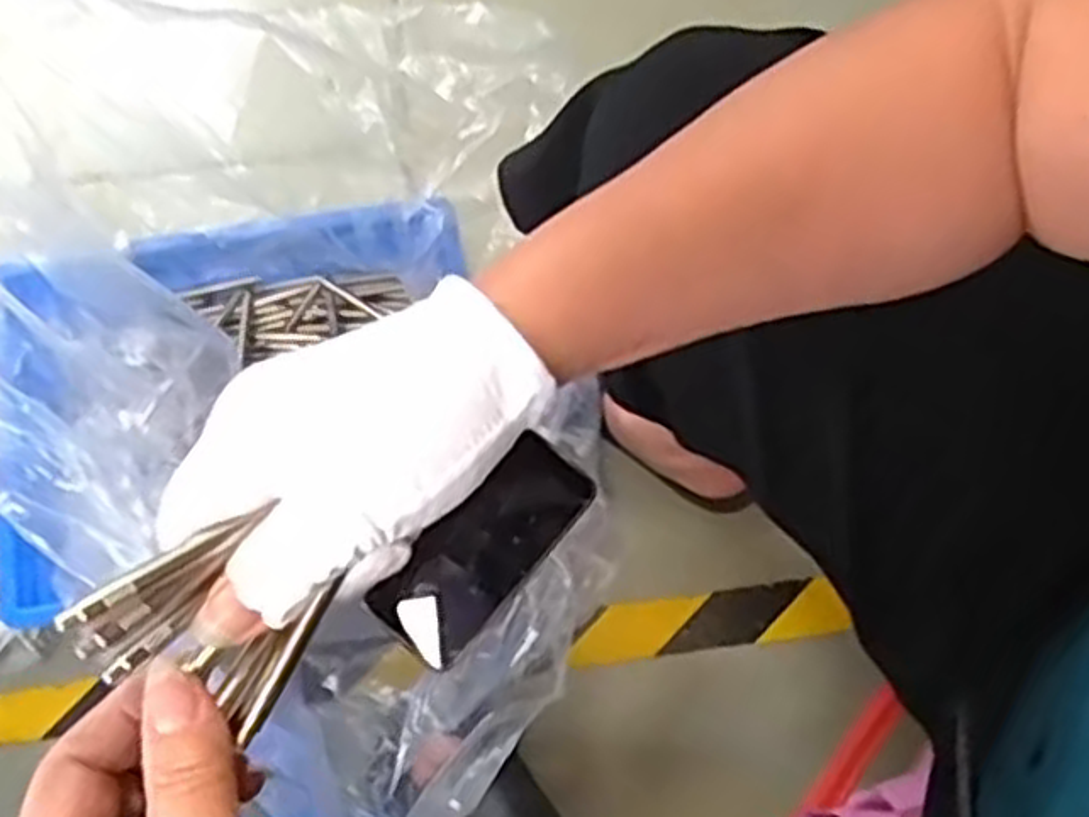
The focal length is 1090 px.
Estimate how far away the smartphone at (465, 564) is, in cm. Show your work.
Opposite edges: (565, 459), (402, 638)
Physical span across the view ≈ 16.0 cm
Span in the image = √((565 − 402)² + (638 − 459)²) = 242 px
Distance = focal length × physical span ÷ span in the image = 1090 × 16.0 ÷ 242 = 72.1 cm
